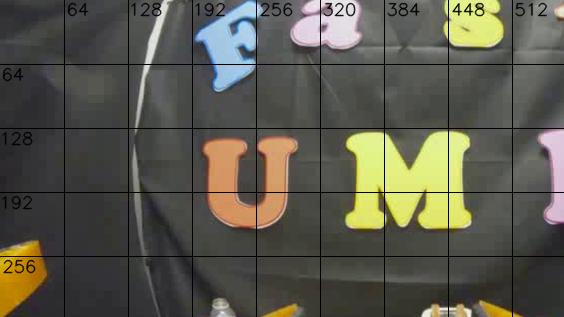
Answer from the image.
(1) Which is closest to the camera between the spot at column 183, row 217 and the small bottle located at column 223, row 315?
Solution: small bottle located at column 223, row 315
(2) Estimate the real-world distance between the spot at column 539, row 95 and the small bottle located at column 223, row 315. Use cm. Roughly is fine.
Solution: 112
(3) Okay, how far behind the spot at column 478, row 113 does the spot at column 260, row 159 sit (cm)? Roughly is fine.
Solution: 20
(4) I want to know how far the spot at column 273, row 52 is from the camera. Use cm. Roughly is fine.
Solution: 108
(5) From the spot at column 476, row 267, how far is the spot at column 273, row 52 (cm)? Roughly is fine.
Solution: 100
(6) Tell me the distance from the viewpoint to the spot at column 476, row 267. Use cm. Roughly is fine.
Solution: 74
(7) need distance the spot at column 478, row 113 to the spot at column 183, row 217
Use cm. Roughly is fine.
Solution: 101
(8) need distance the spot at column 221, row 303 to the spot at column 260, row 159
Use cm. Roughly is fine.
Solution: 51
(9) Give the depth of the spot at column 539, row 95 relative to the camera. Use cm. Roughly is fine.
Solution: 75
